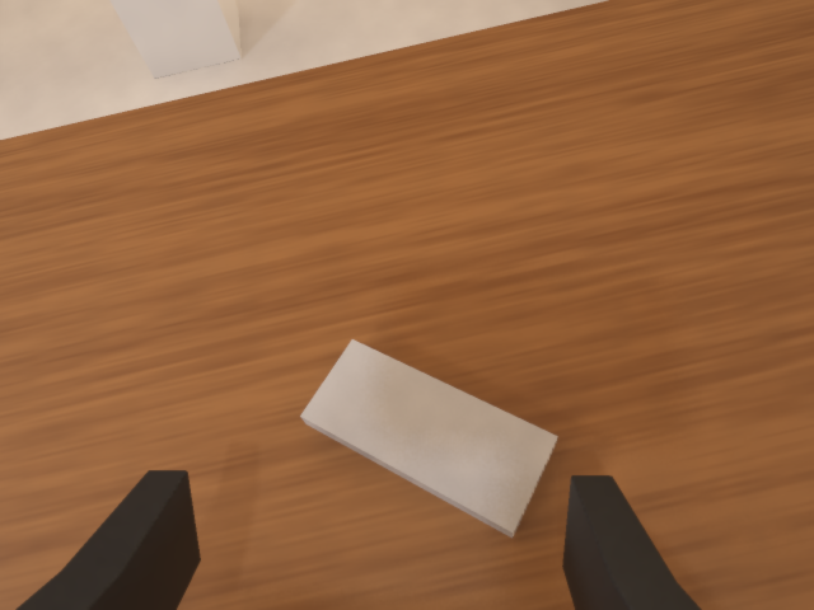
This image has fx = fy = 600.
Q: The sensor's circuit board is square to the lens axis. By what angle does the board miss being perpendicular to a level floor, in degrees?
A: 58
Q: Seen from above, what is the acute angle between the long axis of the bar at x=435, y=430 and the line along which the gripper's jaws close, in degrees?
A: 29
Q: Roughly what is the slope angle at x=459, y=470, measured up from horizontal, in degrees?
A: 0
